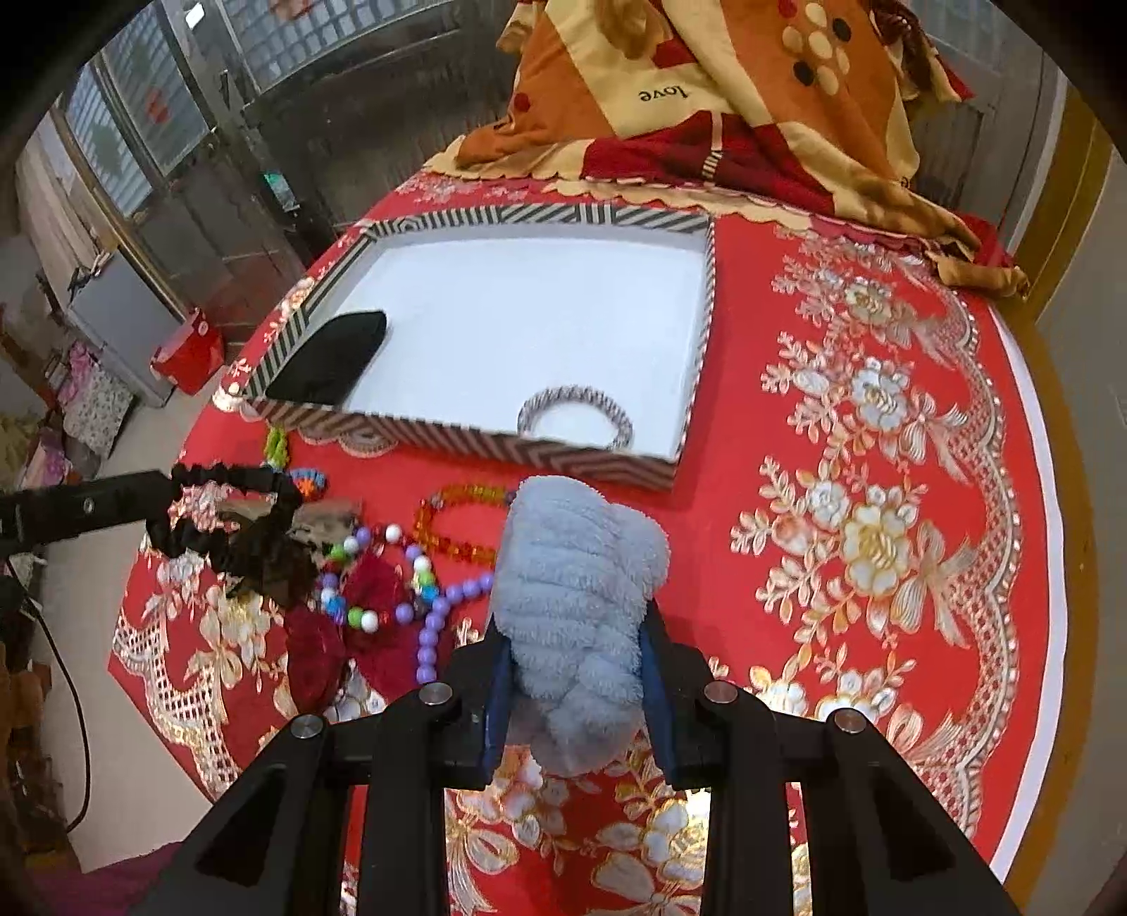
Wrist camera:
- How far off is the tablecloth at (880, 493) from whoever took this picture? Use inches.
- 8.1in
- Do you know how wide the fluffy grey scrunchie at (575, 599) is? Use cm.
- 3.5cm
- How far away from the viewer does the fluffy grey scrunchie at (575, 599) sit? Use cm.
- 9.3cm
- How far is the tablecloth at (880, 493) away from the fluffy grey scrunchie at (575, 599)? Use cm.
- 21.3cm
